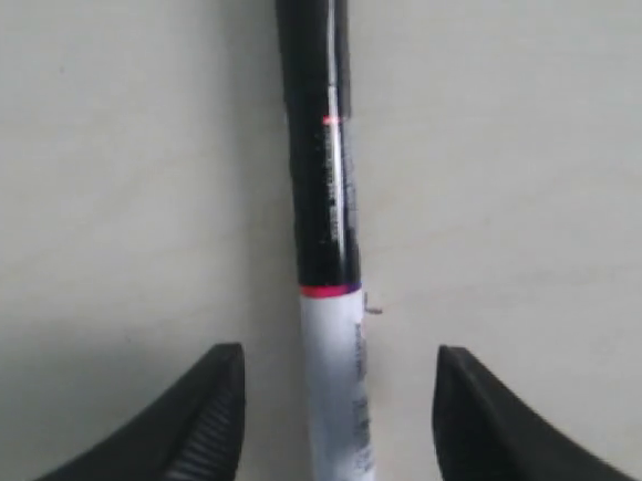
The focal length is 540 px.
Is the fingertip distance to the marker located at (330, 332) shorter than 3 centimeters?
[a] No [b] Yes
b
